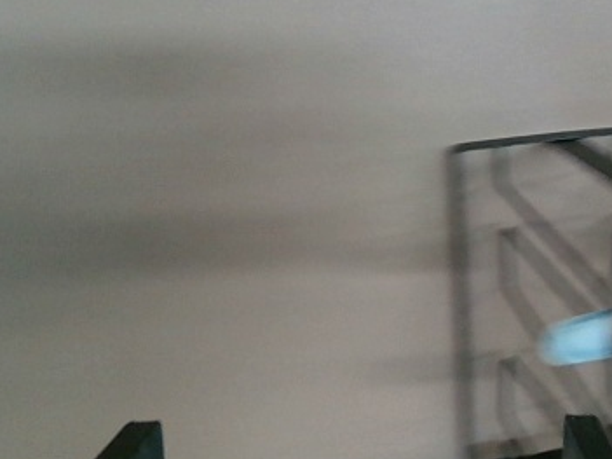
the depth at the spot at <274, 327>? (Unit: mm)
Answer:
Maybe 423 mm.
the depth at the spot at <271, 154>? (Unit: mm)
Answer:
Maybe 384 mm.
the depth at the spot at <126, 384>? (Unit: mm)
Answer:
Maybe 435 mm.
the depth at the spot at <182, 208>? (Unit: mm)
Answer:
Maybe 396 mm.
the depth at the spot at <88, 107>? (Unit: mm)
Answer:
Maybe 375 mm.
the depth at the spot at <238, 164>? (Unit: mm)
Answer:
Maybe 387 mm.
